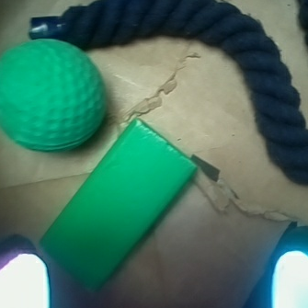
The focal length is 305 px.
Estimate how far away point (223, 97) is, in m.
0.13
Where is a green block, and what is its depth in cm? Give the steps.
Position in the image: (118, 202)
Edge pixels: (67, 272), (167, 142)
Size in pixels = √((167 - 67)² + (272 - 142)²) = 164 px
Actual size ≈ 6.2 cm
Distance = focal length · actual size / size in pixels = 305 · 6.2 / 164 = 11.5 cm
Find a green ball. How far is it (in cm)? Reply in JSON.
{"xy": [46, 94], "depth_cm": 9.5}
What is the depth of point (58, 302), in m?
0.12
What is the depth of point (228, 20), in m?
0.12
